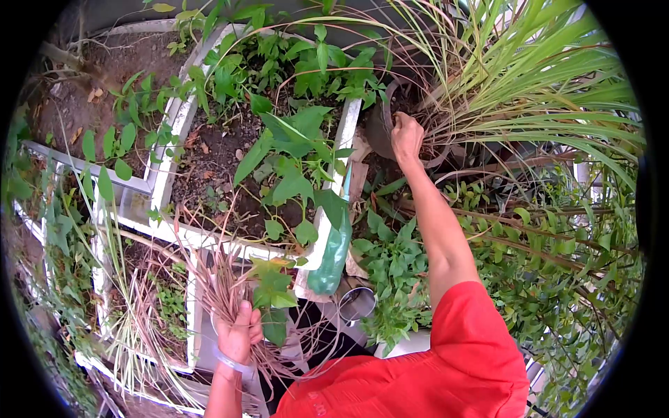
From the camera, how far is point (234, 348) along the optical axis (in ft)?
0.689

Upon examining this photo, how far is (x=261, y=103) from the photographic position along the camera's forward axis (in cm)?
37.8

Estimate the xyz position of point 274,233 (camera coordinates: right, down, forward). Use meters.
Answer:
(-0.102, 0.056, 0.404)

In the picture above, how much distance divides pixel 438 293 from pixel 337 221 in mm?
191

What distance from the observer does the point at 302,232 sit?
393 millimetres

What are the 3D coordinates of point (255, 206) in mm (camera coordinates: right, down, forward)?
(-176, 6, 511)

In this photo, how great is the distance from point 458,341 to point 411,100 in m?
0.614

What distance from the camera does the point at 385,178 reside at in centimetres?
77.8

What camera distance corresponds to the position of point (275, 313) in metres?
0.308

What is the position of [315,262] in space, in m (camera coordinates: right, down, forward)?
(-0.027, 0.137, 0.490)

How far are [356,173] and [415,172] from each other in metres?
0.284

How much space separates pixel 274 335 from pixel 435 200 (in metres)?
0.356

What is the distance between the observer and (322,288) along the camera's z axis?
59.5cm

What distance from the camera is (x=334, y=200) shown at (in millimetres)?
316

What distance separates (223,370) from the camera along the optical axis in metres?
0.199

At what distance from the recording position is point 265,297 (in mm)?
299
